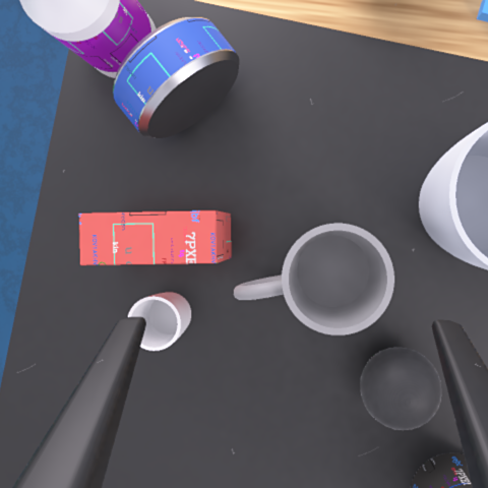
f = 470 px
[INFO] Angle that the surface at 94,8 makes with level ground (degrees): 57°
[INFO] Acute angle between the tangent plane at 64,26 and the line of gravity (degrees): 33°
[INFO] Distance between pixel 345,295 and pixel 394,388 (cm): 8.0 centimetres
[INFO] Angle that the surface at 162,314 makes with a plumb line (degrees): 90°
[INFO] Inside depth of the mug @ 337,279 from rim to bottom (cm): 5.8 centimetres
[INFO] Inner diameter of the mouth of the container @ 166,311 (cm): 3.4 centimetres
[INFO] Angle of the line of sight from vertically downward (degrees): 8°
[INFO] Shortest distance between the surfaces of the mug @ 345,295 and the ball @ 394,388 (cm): 3.0 centimetres
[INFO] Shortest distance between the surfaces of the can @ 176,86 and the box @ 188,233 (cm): 5.3 centimetres
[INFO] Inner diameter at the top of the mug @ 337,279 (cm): 6.3 centimetres
